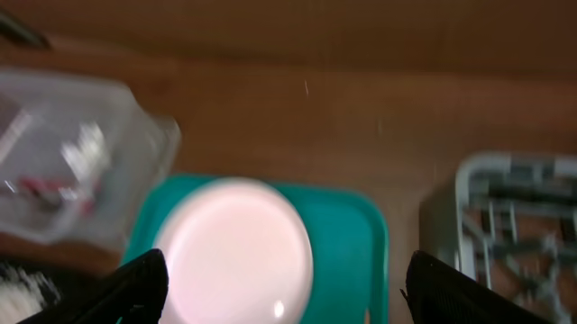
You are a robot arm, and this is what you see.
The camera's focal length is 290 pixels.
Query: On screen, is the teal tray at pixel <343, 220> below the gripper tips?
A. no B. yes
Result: A.
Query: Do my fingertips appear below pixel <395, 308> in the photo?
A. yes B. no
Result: B.
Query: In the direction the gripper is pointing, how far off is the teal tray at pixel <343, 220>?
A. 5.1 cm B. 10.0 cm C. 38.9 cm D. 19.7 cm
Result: D.
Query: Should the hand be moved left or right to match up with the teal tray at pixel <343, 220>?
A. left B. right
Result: B.
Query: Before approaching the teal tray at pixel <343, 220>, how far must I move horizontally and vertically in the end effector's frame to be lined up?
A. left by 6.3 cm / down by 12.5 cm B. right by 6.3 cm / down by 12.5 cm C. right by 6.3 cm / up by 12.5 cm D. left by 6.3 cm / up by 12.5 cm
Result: B.
